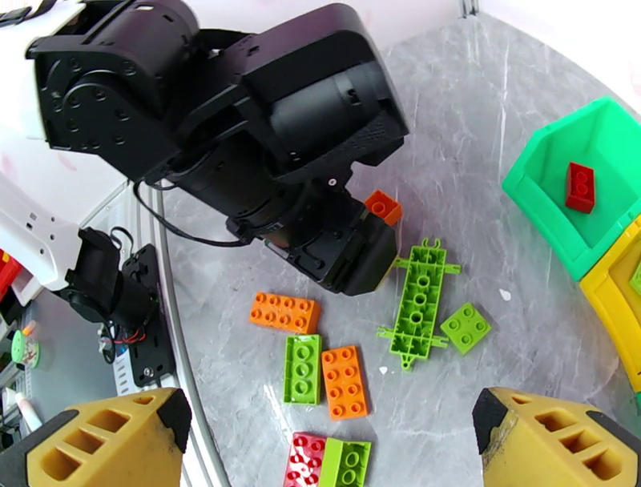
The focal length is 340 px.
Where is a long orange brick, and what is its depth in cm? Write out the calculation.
Position in the image: (284, 311)
Opposite edges: (251, 307), (319, 319)
Apparent size = sqrt((319 - 251)^2 + (319 - 307)^2) = 69 px
Actual size: about 6.7 cm
Depth = focal length * actual size / apparent size = 340 * 6.7 / 69 = 33.0 cm
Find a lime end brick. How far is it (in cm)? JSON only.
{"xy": [344, 464], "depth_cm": 22.0}
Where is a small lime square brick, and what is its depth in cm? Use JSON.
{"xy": [466, 328], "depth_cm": 24.9}
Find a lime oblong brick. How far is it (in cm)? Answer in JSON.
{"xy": [303, 366], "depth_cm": 29.0}
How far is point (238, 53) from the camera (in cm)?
12.6
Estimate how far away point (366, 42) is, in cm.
10.7
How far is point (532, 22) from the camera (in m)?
0.420
